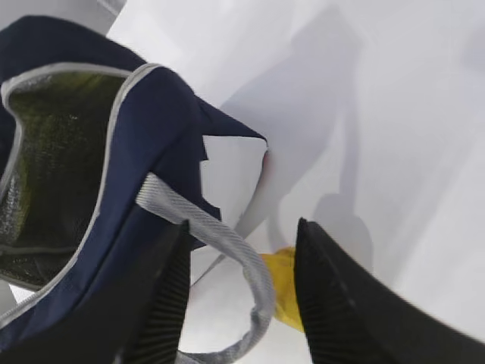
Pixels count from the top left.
Which way must you shift to be aligned with the pear located at (x=282, y=285): left or right? Answer: right
At what distance from the camera does the pear located at (x=282, y=285) appear, in cm? Number only. Answer: 27.7
How much do I need to move up or down, in my own frame, to center the gripper on the pear located at (x=282, y=285), in cm? Number only. Positive means down. Answer: +12.0
